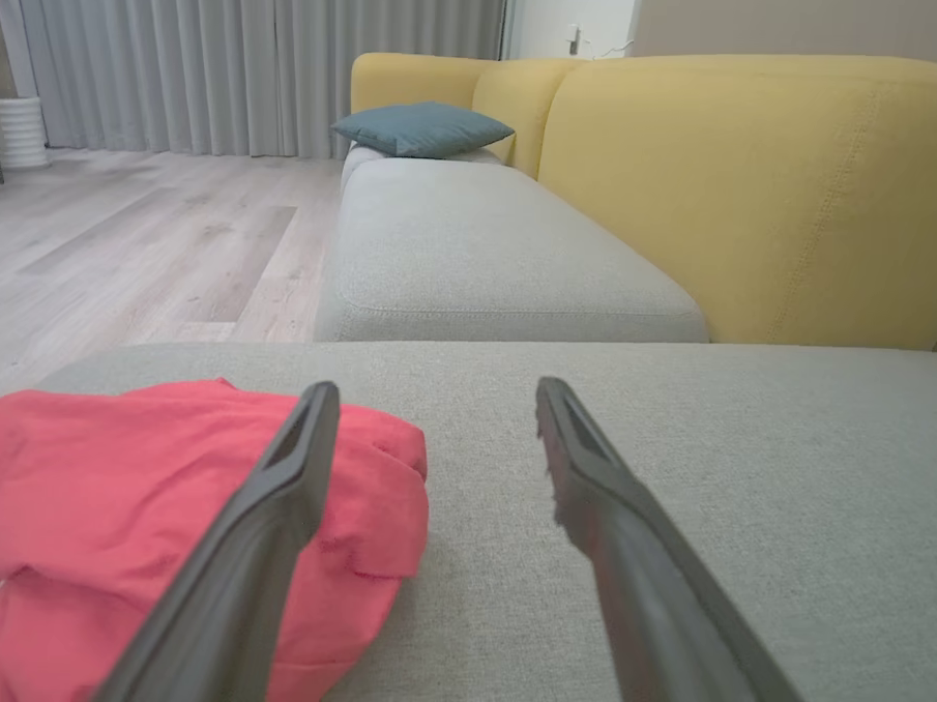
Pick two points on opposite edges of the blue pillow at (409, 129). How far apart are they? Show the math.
Actual size ~ 62.9 cm
Edges: (334, 129), (511, 129)
Size in pixels = 511 - 334 = 177 px
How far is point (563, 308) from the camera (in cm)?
68.6
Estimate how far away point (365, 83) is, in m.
2.65
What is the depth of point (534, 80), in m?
1.69
